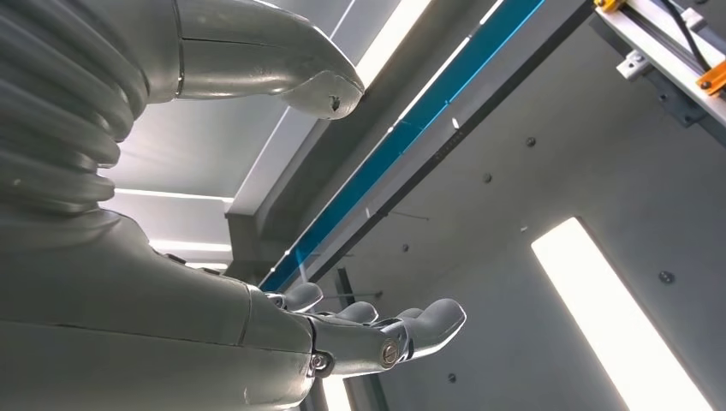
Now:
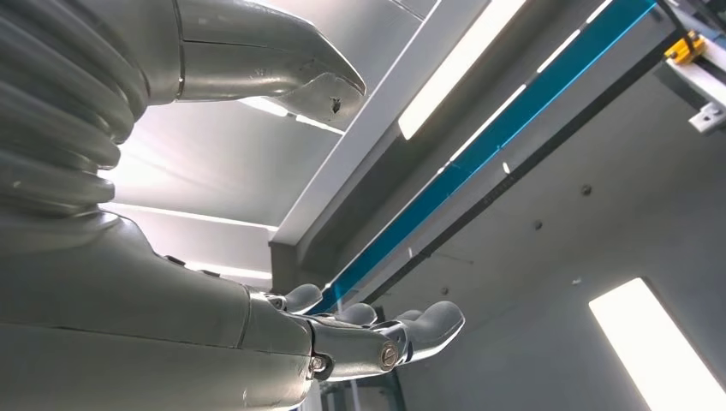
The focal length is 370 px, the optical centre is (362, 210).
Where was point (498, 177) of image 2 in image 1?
[448, 133]
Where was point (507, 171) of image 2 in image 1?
[456, 126]
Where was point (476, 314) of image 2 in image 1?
[434, 269]
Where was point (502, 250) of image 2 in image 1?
[455, 204]
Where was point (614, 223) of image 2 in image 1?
[555, 170]
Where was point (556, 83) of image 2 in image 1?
[497, 35]
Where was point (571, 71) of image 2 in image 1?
[511, 22]
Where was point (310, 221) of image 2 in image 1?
[266, 189]
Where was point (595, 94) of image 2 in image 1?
[535, 46]
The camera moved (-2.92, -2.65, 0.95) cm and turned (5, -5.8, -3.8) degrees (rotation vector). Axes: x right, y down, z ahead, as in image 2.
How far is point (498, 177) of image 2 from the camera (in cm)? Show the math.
Match in image 1: (448, 133)
Lens distortion: small
Corrected for the turn = (448, 133) rotated by (-5, 5.8, 3.8) degrees = (491, 172)
Shift in x = 491 - 498 = -7 px, too small to triangulate
Estimated depth ≈ 161.7 cm
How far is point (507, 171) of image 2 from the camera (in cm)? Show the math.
Match in image 1: (456, 126)
Lens distortion: small
Corrected for the turn = (456, 126) rotated by (-5, 5.8, 3.8) degrees = (500, 165)
Shift in x = 500 - 507 = -7 px, too small to triangulate
Estimated depth ≈ 159.7 cm
